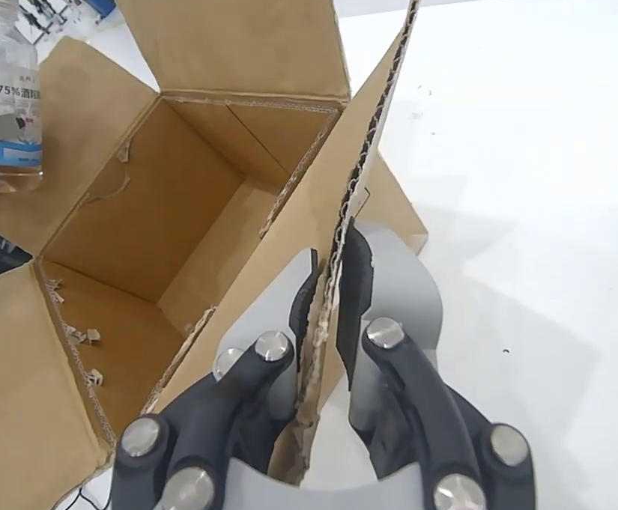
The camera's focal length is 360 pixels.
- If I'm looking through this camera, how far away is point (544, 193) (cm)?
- 28.4 cm.
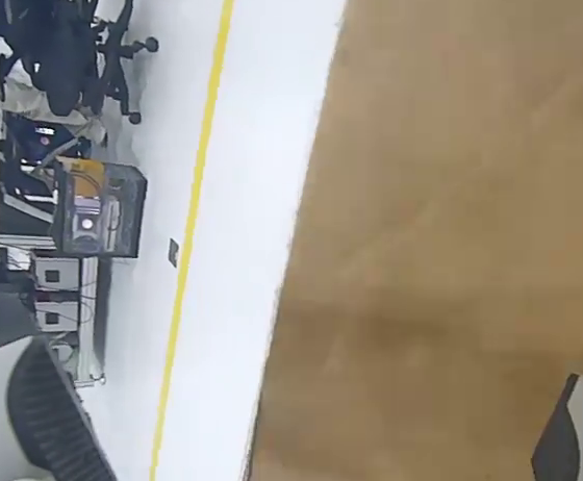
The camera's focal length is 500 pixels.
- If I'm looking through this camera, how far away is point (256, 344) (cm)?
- 180.8 cm.
